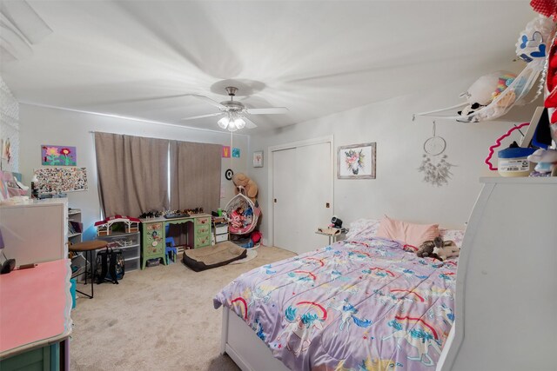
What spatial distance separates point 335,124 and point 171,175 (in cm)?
295

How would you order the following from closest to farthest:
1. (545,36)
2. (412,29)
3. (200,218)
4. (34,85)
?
(545,36) < (412,29) < (34,85) < (200,218)

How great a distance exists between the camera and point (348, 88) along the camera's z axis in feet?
8.30

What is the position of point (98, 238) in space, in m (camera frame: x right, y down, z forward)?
(-2.48, 0.73, 3.22)

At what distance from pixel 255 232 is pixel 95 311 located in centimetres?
288

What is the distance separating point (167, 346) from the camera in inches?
74.7

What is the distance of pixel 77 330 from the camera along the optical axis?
206 cm

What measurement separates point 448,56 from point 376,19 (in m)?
0.90

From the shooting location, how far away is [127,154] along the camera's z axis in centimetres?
370

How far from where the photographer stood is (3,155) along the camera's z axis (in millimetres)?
2201

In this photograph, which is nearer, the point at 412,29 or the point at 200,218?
the point at 412,29

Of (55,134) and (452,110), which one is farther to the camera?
(55,134)

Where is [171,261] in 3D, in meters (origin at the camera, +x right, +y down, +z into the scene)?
(-1.75, 1.24, 3.79)

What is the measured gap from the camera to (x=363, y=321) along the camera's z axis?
1.22 m

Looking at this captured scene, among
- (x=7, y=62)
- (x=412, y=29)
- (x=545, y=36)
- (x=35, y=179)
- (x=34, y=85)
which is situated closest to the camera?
(x=545, y=36)

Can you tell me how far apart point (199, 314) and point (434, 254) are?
2.36 metres

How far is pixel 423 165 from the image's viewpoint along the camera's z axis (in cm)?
267

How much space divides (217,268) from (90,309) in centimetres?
150

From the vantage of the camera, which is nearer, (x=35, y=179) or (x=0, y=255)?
(x=0, y=255)

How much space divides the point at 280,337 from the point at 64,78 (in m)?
2.95

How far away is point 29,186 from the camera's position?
304 centimetres

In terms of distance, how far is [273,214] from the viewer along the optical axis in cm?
467

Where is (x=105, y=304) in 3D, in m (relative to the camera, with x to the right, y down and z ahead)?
(-1.84, 1.27, 2.49)
